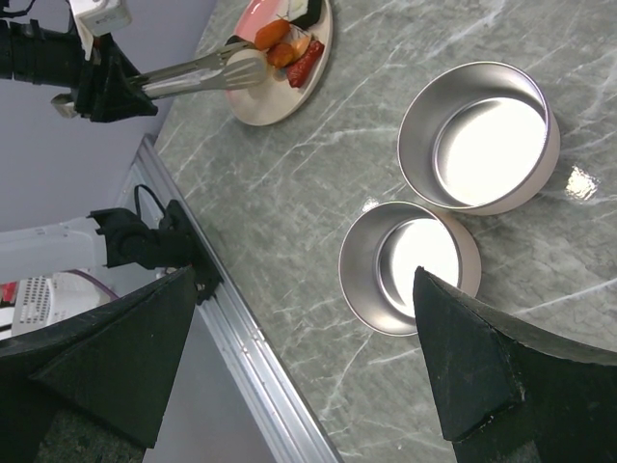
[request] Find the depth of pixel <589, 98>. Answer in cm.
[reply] 29.5
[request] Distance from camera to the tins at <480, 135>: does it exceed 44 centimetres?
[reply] nope
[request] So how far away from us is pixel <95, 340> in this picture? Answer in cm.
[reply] 8.3
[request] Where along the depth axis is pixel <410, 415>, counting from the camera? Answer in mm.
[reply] 372
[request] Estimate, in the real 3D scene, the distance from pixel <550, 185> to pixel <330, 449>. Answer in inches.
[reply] 14.1
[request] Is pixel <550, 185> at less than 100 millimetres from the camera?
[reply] nope
